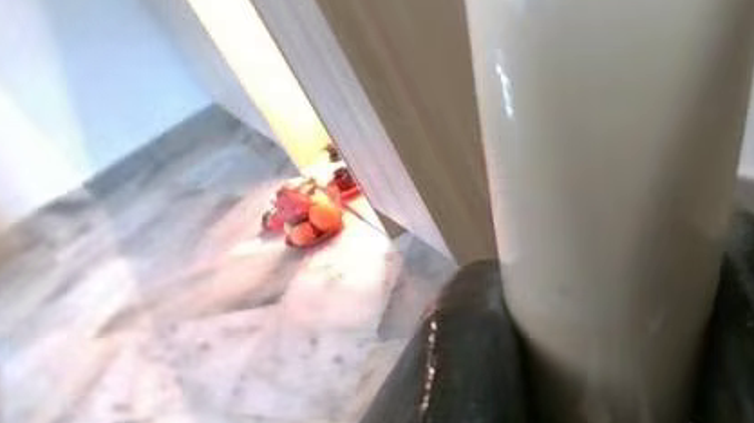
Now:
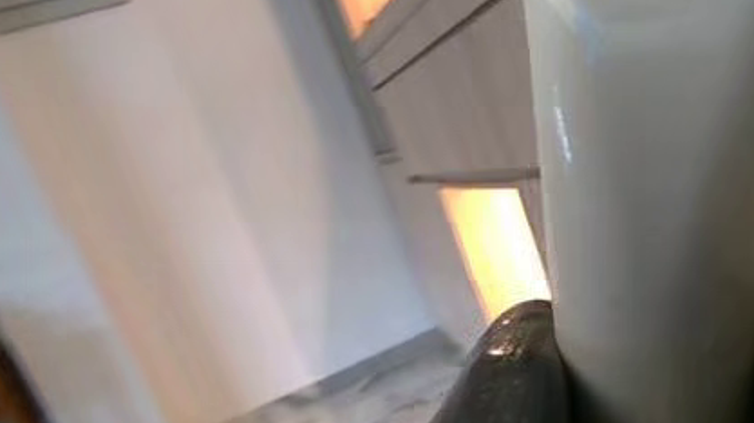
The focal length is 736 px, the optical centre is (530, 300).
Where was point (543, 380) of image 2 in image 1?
on the gripper
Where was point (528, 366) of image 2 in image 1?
on the gripper
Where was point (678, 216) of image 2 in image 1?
moved
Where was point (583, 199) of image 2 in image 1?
moved
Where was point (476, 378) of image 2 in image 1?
on the gripper
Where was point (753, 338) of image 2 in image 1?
on the gripper
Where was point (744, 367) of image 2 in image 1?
on the gripper
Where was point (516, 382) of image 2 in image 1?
on the gripper
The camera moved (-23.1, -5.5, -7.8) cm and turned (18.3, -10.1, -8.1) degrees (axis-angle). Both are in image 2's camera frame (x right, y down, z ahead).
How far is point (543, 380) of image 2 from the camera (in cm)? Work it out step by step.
Match in image 1: it moves with the camera, so can't triangulate
Depth ≈ 7.0 cm
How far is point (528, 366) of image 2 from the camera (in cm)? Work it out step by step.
Match in image 1: it moves with the camera, so can't triangulate
Depth ≈ 7.1 cm
